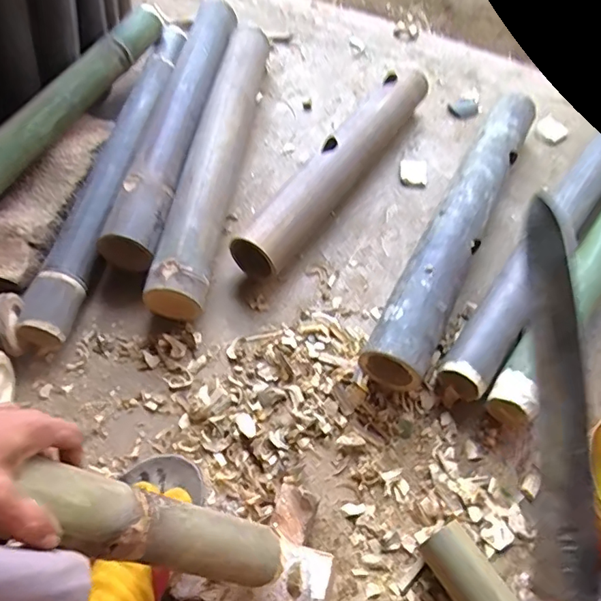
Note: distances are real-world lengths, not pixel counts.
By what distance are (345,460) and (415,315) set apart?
0.192 meters

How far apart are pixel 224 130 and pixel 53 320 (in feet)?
1.214

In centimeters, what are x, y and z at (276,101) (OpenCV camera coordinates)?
(-4.3, -35.2, 90.3)

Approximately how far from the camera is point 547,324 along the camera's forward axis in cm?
27.8

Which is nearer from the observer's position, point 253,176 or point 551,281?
point 551,281

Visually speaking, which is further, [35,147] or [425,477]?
[35,147]

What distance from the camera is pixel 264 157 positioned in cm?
83.8

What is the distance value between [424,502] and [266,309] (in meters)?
0.315

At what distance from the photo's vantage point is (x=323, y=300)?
0.715 m

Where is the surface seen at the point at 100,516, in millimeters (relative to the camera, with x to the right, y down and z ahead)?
(-134, 144, 341)

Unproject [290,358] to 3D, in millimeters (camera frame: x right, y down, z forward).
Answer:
(-13, 76, 665)

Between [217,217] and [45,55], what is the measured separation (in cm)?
39.9

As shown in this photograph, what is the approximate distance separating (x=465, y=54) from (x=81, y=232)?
798 millimetres

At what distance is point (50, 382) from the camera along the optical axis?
64.1 cm

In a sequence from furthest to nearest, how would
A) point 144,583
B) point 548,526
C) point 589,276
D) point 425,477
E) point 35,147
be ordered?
1. point 35,147
2. point 589,276
3. point 425,477
4. point 144,583
5. point 548,526

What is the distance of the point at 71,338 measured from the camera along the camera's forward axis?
67.5 cm

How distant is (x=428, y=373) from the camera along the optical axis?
25.64 inches

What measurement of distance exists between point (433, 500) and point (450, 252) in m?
0.306

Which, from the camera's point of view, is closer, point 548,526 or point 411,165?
point 548,526

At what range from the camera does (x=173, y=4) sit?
1.023 meters

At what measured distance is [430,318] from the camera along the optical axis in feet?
2.011

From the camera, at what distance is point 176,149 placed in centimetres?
75.6

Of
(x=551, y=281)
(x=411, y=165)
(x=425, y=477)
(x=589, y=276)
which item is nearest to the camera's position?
(x=551, y=281)
